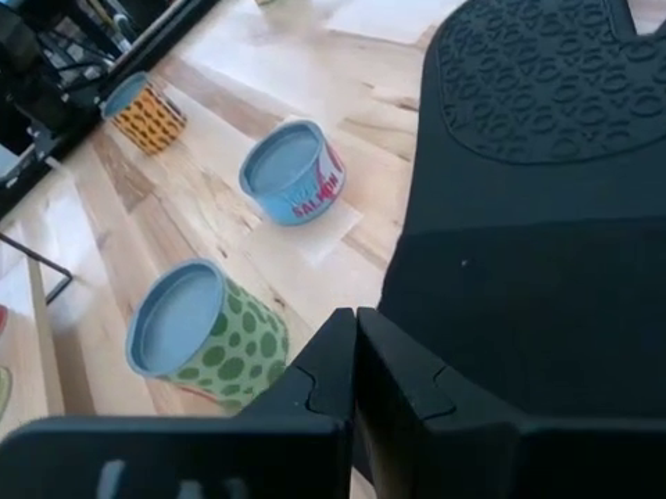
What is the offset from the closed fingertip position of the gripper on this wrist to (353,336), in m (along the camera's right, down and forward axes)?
(-0.002, -0.003, -0.022)

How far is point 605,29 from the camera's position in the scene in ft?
0.791

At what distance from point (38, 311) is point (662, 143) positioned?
1.293ft

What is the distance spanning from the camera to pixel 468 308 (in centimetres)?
19.3

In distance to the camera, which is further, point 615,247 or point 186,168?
point 186,168

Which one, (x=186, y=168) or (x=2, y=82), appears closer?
(x=186, y=168)

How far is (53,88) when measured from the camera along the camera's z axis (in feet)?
1.967

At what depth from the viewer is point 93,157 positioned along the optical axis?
573 millimetres

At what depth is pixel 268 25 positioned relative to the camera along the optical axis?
514 mm

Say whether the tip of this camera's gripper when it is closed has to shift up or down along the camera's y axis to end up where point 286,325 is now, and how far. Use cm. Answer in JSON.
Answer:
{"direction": "down", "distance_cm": 2.5}

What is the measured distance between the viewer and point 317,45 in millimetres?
430

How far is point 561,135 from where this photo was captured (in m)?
0.218

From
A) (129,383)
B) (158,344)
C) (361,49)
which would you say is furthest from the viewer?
(361,49)

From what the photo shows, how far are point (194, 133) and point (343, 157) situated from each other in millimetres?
212

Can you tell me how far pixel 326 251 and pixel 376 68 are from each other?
17.0 centimetres

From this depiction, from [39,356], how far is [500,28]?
1.190 ft

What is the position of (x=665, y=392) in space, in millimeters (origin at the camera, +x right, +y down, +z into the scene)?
(105, 45, 145)

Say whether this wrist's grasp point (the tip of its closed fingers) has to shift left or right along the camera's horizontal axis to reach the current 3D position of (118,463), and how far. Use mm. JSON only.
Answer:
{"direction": "left", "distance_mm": 22}

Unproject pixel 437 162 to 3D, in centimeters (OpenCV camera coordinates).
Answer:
(5.7, -4.7, 25.0)

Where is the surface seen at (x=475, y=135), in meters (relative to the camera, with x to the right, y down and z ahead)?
(0.076, -0.061, 0.246)

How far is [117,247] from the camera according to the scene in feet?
1.345

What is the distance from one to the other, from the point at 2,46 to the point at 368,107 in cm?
48.4

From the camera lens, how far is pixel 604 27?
243 millimetres

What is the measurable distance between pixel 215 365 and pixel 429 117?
0.188 m

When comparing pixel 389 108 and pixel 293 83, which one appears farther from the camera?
pixel 293 83

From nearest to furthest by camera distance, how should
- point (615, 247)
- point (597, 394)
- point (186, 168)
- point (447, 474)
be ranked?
point (447, 474) < point (597, 394) < point (615, 247) < point (186, 168)

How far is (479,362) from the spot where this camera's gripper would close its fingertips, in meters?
0.089
